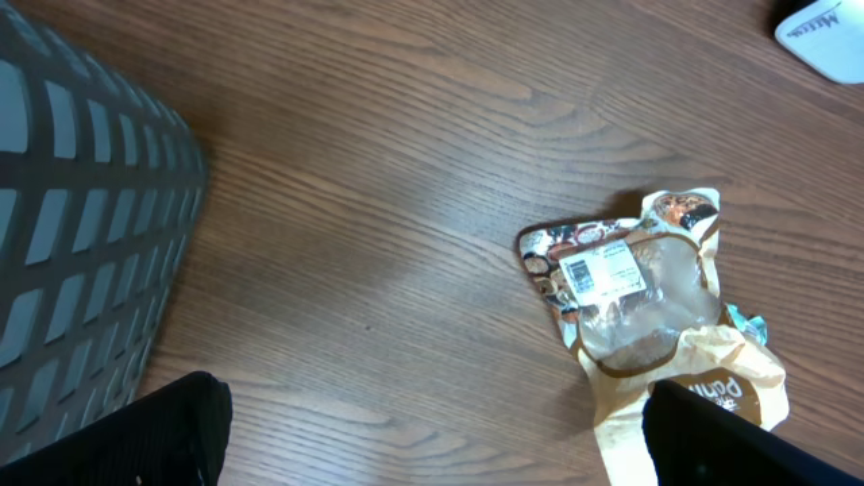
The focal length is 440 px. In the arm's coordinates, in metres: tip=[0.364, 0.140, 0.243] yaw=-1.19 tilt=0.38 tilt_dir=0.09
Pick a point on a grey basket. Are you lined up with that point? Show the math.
Grey basket: at (103, 170)
Spot straight below the gripper: (397, 256)
Error right in the picture ≈ -0.114 m
Error up in the picture ≈ 0.053 m
Picture right, in the arm's axes = (cos(yaw), sin(yaw)) = (cos(-1.19), sin(-1.19)) = (0.372, -0.928)
Picture up, in the arm's axes = (-sin(yaw), cos(yaw)) = (0.928, 0.372)
Move = error right × picture right + error up × picture up = -0.114 × (0.372, -0.928) + 0.053 × (0.928, 0.372) = (0.007, 0.126) m
Target = tip + move = (0.364, 0.140) + (0.007, 0.126) = (0.371, 0.266) m
Length of the move = √(0.007² + 0.126²) = 0.126 m
Lined up (within 0.02 m)? 0.126 ≥ 0.02, so no
